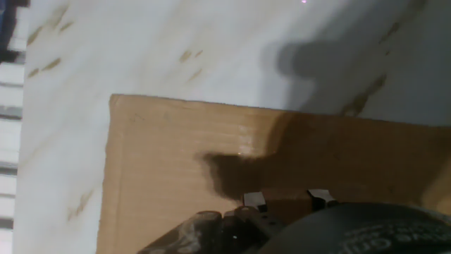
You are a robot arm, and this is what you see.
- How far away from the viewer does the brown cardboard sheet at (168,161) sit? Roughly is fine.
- 0.25 m.
